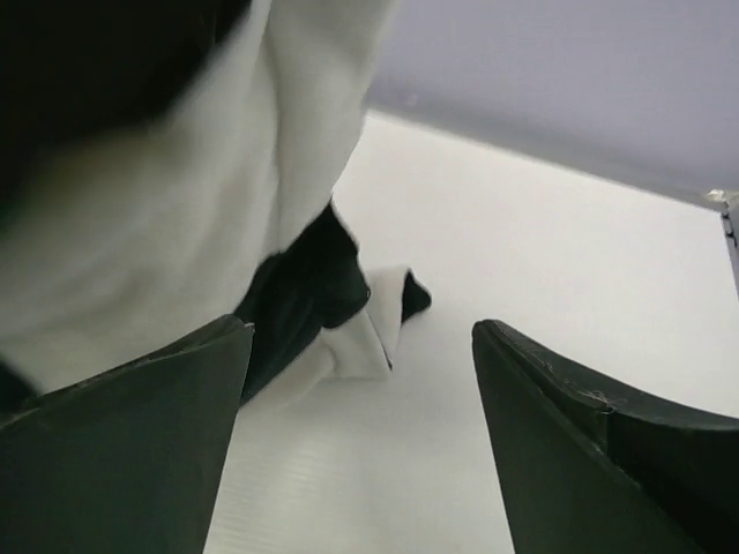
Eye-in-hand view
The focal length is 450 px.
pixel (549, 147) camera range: 59.7 centimetres.
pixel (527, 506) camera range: 10.5 centimetres.
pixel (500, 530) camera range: 37.9 centimetres.
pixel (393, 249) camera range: 47.0 centimetres.
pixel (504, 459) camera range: 12.2 centimetres.
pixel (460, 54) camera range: 50.8 centimetres.
